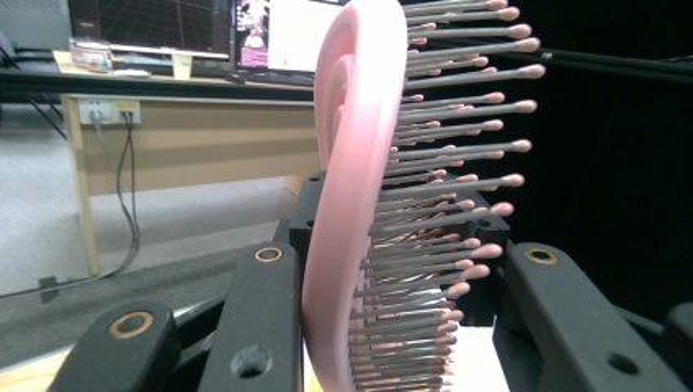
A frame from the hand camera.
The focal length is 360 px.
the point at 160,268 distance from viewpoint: 1.46 m
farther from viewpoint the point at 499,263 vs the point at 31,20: the point at 31,20
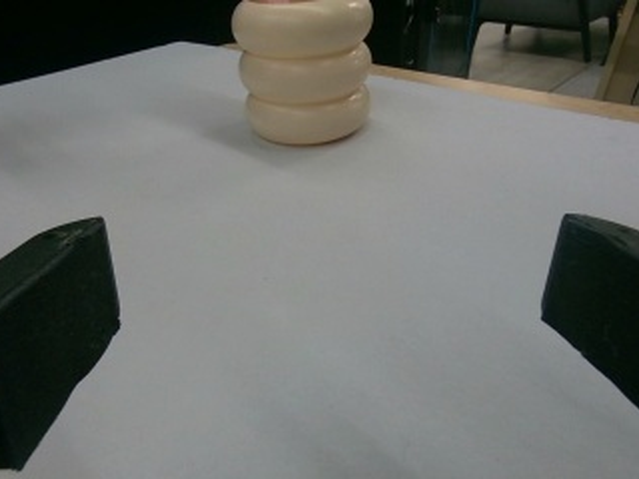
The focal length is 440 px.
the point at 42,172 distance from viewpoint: 0.32 m
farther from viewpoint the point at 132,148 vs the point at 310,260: the point at 132,148
